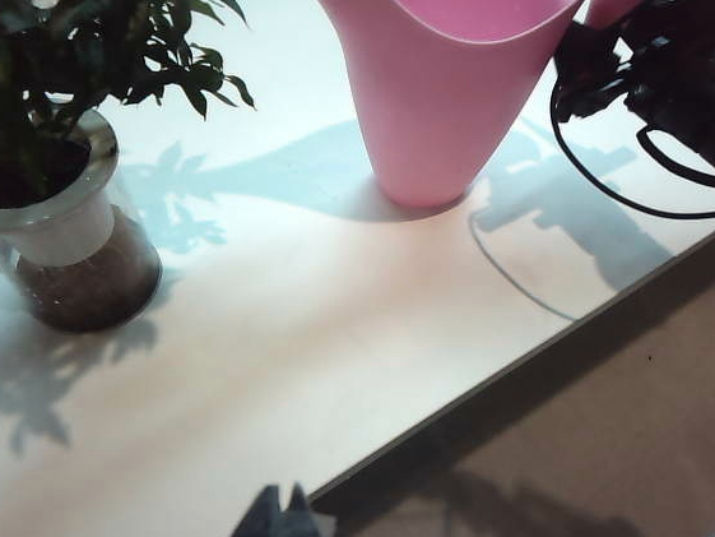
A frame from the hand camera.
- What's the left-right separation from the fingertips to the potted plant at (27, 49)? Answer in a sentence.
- In the left-right direction, the potted plant at (27, 49) is displaced from the claw by 15.0 cm to the left.
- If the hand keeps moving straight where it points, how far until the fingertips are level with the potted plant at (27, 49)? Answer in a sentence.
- The approach depth from the fingertips to the potted plant at (27, 49) is about 24.5 cm.
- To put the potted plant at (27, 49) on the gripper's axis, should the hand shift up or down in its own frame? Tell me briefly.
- You'd move up.
